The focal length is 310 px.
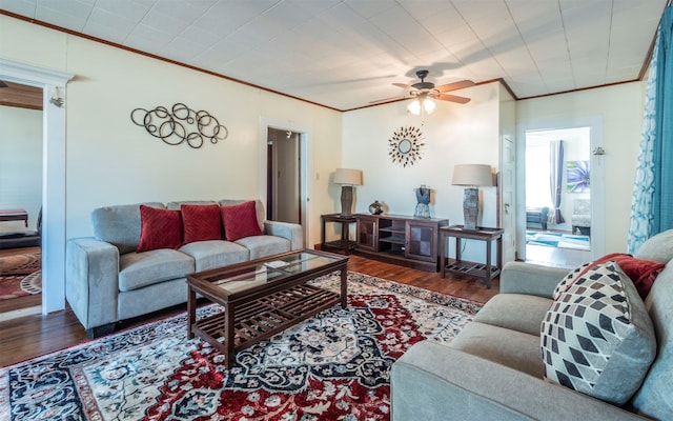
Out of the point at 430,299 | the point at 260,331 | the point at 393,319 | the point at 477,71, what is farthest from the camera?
the point at 477,71

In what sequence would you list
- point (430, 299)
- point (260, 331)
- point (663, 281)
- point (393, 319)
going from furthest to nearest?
point (430, 299), point (393, 319), point (260, 331), point (663, 281)

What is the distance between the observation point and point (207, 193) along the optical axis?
3854 millimetres

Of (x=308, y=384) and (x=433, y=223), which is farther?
(x=433, y=223)

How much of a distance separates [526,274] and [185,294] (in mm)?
2629

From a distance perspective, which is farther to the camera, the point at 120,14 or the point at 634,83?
the point at 634,83

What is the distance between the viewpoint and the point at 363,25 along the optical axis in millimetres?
2662

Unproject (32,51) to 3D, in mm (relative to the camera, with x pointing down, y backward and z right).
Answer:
(-1342, -2613, -2564)

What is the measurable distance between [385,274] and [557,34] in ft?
9.77

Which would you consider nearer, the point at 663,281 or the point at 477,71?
the point at 663,281

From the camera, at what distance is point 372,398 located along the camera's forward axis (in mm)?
1599

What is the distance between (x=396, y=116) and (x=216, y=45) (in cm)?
286

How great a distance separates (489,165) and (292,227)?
8.50ft

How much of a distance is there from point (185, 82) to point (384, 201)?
129 inches

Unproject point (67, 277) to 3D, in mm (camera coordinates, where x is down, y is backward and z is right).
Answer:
(590, -2744, -2376)

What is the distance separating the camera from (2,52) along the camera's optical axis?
2479 millimetres

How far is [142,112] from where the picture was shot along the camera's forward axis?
3270 millimetres

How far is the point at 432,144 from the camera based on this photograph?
4.54 meters

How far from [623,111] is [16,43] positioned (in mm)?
6490

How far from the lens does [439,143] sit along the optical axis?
447cm

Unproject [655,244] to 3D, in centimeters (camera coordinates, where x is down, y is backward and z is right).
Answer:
(15, -140, 144)

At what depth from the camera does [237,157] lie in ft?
13.5

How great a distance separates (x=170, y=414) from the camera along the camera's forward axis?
4.87 feet
